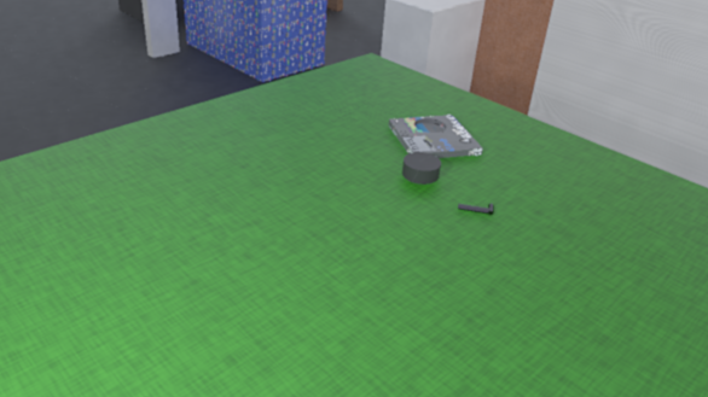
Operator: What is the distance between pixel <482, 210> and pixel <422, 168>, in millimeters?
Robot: 90 mm
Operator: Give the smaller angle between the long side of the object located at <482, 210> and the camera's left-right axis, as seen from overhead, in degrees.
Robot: 11°
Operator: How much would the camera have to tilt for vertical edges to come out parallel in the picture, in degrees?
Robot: 33°
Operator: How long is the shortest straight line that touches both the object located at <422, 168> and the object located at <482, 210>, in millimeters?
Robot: 54 mm
